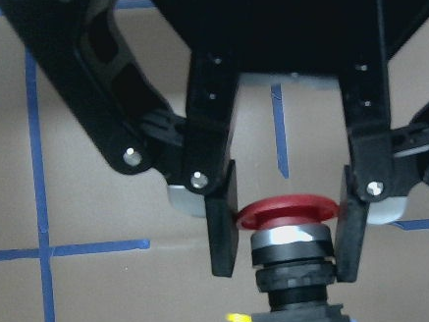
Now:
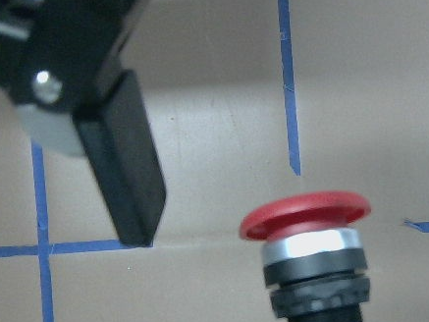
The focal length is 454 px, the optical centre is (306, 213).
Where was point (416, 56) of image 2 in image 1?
[395, 65]
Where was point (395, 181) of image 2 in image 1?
hidden
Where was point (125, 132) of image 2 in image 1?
moved
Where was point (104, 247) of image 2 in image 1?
[103, 249]
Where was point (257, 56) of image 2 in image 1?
hidden
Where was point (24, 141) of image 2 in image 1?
[24, 150]
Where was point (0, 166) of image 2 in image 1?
[2, 173]
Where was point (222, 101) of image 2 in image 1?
hidden
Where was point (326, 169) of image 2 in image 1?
[312, 172]
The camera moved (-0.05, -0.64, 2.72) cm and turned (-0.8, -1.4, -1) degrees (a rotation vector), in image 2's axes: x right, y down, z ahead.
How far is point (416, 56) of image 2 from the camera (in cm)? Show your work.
Match in image 1: (395, 65)
Lens distortion: small
With the camera's turn undone = (395, 65) rotated by (0.8, 1.4, 1) degrees = (410, 59)
Shift in x = 410 - 416 = -6 px, too small to triangulate
Depth by eye: about 43.8 cm
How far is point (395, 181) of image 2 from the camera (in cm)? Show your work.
Match in image 1: hidden, so can't triangulate
Depth by eye: about 43.5 cm
